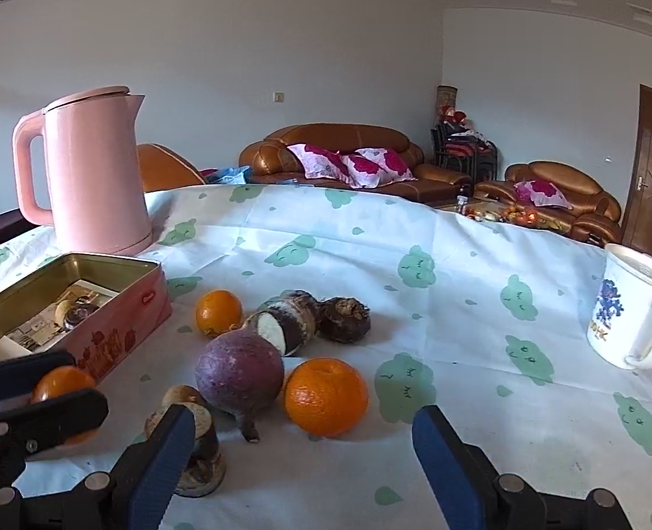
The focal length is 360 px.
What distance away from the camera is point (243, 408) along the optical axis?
6.93 inches

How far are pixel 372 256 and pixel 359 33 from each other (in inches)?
143.76

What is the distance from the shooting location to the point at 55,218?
374 mm

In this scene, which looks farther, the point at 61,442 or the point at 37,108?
the point at 37,108

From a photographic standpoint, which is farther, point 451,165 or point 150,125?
point 451,165

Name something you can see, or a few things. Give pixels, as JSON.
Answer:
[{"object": "white mug", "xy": [632, 317]}]

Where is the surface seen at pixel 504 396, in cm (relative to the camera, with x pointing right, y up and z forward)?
(12.7, -8.7, 21.3)

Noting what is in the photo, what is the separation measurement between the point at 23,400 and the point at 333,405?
0.525ft

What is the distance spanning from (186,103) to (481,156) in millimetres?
3081

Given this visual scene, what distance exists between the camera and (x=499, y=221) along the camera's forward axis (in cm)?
182.4

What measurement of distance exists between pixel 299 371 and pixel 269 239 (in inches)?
10.63

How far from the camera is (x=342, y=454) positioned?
0.171 m

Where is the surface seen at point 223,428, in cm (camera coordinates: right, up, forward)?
(-5.9, -9.4, 18.2)

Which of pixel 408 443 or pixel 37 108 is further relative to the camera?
pixel 37 108

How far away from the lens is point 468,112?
401.6 centimetres

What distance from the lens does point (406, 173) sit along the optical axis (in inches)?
122.91

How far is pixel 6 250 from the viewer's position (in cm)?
38.6

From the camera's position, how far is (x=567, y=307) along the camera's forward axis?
0.330 meters
